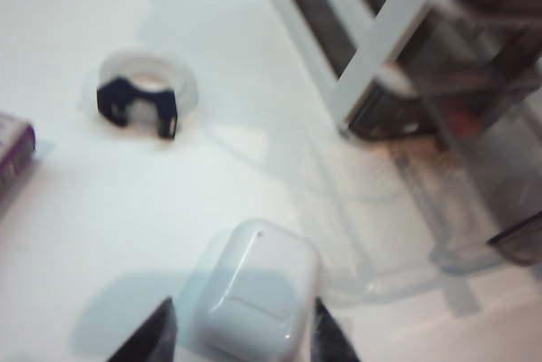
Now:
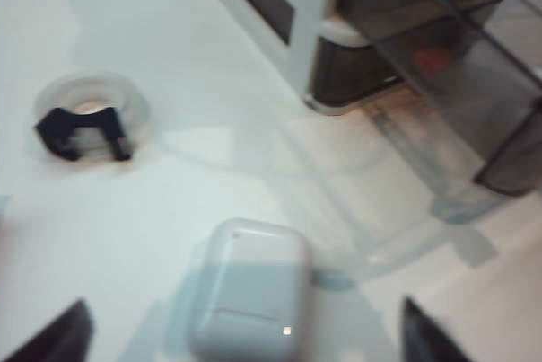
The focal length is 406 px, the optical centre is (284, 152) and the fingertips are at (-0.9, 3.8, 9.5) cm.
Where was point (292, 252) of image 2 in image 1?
[306, 262]
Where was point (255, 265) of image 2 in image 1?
[272, 265]
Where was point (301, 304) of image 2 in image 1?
[306, 311]
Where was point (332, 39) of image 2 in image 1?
[385, 83]
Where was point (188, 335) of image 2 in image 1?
[199, 314]
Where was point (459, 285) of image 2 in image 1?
[442, 329]
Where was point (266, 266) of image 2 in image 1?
[282, 269]
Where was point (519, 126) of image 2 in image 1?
out of view
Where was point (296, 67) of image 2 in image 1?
[341, 98]
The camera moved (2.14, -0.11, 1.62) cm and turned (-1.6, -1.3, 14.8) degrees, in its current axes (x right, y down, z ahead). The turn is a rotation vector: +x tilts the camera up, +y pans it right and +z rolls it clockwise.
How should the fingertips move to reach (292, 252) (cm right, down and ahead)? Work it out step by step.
In image 1: (306, 262)
Lens distortion: small
Without the rotation = (306, 262) rotated by (1.6, 1.3, -14.8) degrees = (341, 240)
Shift in x = 341 - 292 = 49 px
Pixels from centre = 341 - 284 = 57 px
Depth = (focal length × move right - pixels from centre × move ahead) / shift = (406 × 2.14 - 57 × 1.62) / 49 = (868.84 - 92.34) / 49 = 776.5 / 49 = 15.8 cm
Right of the camera = (x - centre x) × depth / focal length = (292 - 284) × 15.8 / 406 = 0.3 cm
Down from the camera = (y - centre y) × depth / focal length = (252 - 152) × 15.8 / 406 = 3.9 cm
Offset = (right, down, depth) - fingertips = (0.3, 3.9, 15.8) - (-0.9, 3.8, 9.5) = (1.2, 0.1, 6.3) cm
Between the fingers? no
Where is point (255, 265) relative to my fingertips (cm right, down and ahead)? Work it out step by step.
In image 1: (272, 265)
Lens distortion: small
Without the rotation = (272, 265) rotated by (1.6, 1.3, -14.8) degrees = (309, 251)
Shift in x = 309 - 255 = 54 px
Pixels from centre = 309 - 284 = 25 px
Depth = (focal length × move right - pixels from centre × move ahead) / shift = (406 × 2.14 - 25 × 1.62) / 54 = (868.84 - 40.5) / 54 = 828.34 / 54 = 15.3 cm
Right of the camera = (x - centre x) × depth / focal length = (255 - 284) × 15.3 / 406 = -1.1 cm
Down from the camera = (y - centre y) × depth / focal length = (265 - 152) × 15.3 / 406 = 4.3 cm
Offset = (right, down, depth) - fingertips = (-1.1, 4.3, 15.3) - (-0.9, 3.8, 9.5) = (-0.2, 0.5, 5.8) cm
Between the fingers? no
